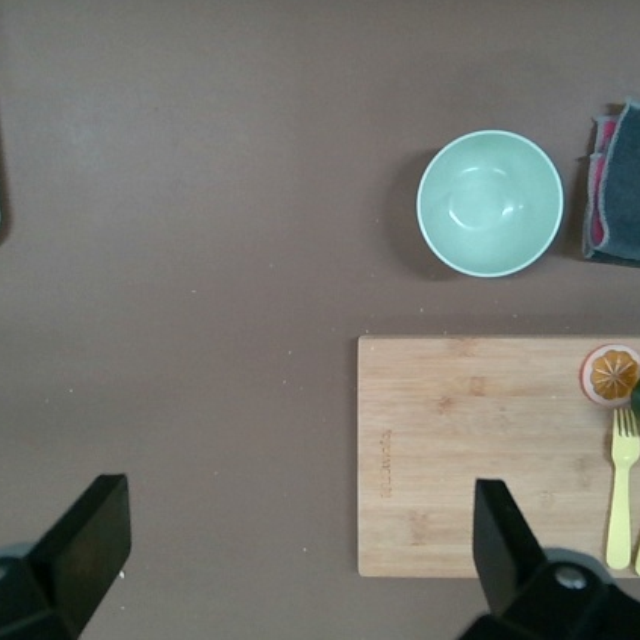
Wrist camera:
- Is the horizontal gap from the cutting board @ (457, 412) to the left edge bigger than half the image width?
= yes
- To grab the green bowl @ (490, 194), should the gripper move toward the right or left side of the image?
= right
